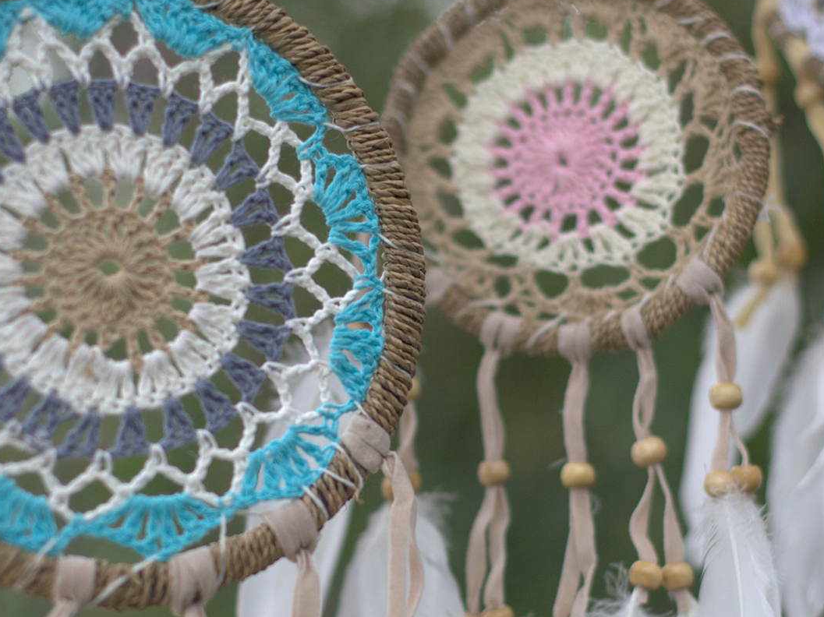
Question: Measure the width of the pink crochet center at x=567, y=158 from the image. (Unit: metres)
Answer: 0.060

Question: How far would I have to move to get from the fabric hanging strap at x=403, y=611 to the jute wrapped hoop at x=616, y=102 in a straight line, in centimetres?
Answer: 21.9

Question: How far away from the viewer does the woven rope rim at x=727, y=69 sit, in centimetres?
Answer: 55.4

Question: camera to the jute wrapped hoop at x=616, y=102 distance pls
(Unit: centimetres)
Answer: 57.2

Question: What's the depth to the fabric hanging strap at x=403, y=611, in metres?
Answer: 0.484

